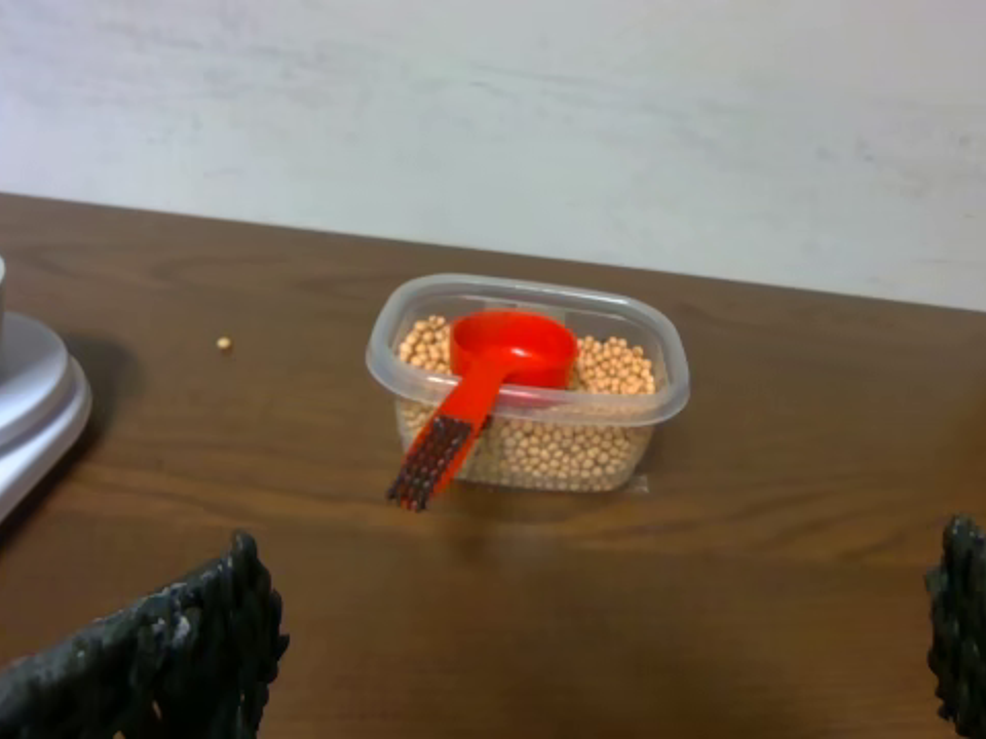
How far do the arm's fingertips sit from the red scoop? Round it.
=> Roughly 26 centimeters
Work out how far the white scale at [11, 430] is from the camera's viewpoint. Round it.
=> Roughly 28 centimeters
Left or right of the claw is the white scale?
=> Left
